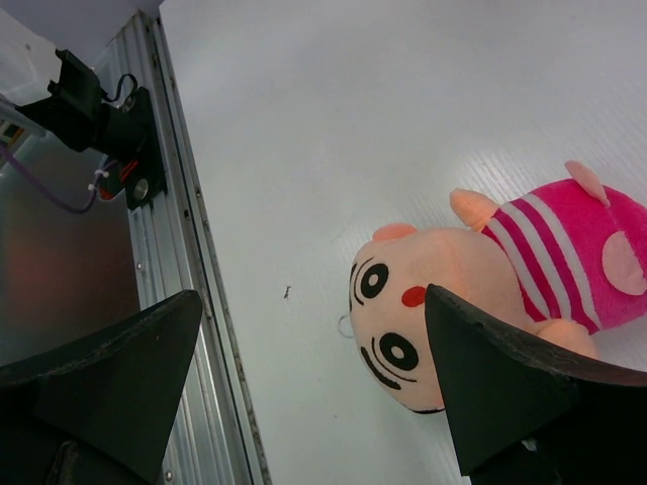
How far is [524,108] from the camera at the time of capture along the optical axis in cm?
29.5

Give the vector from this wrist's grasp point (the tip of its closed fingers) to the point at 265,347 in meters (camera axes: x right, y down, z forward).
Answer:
(-0.050, 0.074, 0.219)

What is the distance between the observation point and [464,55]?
1.090ft

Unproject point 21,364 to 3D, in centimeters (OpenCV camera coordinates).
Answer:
(-6.3, 2.5, 8.2)

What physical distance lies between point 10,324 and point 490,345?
79.8cm

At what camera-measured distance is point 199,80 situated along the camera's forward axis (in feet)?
1.75

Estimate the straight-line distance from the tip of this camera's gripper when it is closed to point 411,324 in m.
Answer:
0.08

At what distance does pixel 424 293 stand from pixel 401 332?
2.4 cm

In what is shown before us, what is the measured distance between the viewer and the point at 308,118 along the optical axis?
409mm

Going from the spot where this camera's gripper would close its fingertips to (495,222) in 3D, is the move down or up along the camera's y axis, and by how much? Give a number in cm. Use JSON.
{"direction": "up", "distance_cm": 3.2}

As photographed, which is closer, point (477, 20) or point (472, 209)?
point (472, 209)

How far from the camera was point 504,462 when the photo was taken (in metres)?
0.08

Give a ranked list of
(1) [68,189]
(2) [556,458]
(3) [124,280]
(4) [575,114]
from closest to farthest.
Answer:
1. (2) [556,458]
2. (4) [575,114]
3. (3) [124,280]
4. (1) [68,189]

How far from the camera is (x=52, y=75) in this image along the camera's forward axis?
426 mm

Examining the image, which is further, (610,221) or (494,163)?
(494,163)

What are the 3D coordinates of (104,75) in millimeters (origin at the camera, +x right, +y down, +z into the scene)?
(-387, -298, 693)

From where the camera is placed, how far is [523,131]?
0.29 m

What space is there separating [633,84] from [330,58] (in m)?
0.27

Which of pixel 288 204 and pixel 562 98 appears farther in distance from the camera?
pixel 288 204

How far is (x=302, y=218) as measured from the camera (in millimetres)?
382

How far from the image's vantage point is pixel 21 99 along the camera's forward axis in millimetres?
426

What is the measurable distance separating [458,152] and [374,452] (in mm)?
237

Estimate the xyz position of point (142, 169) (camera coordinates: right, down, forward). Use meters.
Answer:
(-0.249, -0.103, 0.540)

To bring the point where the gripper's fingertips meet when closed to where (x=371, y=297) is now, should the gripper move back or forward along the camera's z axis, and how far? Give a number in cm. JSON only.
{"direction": "forward", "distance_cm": 7.8}

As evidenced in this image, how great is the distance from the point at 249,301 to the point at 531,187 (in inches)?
10.43

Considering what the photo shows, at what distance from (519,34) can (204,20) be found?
17.26 inches

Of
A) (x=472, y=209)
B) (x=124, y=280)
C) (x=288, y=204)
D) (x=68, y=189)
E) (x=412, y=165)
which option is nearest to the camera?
(x=472, y=209)
